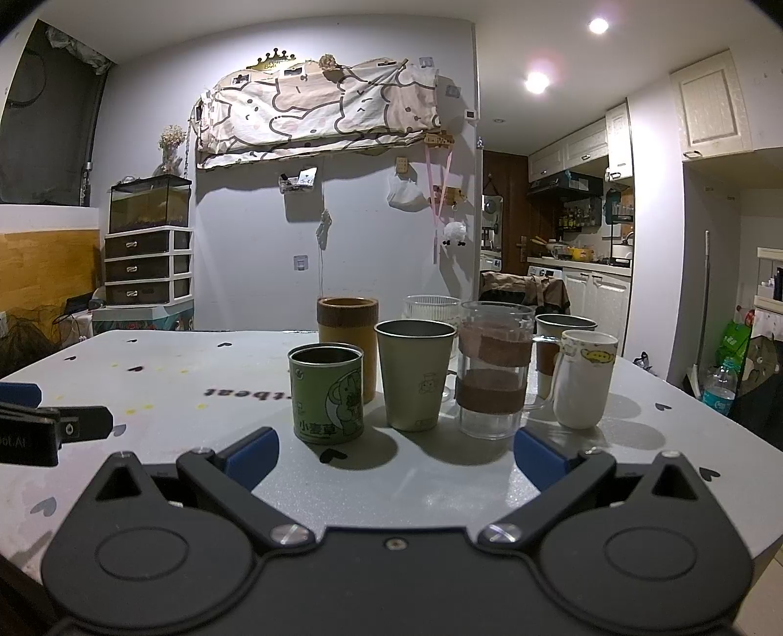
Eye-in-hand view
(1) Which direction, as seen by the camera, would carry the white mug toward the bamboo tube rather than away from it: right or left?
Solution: left
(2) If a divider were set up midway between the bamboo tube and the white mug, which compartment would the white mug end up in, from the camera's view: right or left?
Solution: right
